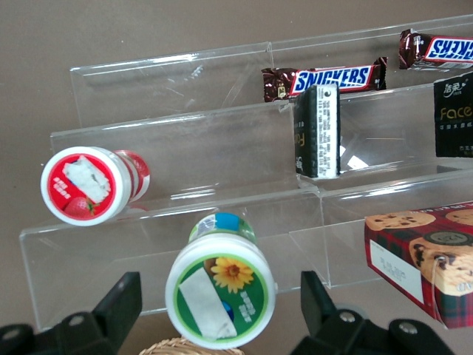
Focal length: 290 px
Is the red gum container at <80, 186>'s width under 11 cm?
Yes
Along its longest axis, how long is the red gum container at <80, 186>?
8.8 cm
